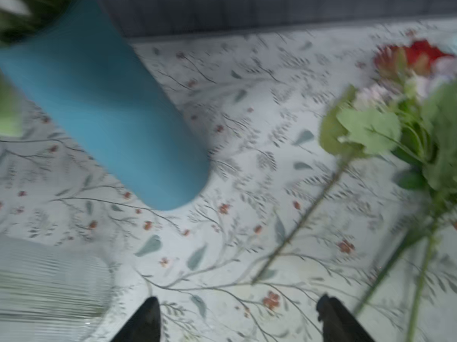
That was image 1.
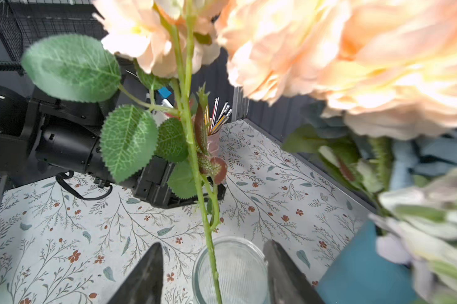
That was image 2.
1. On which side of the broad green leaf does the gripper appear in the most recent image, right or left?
Right
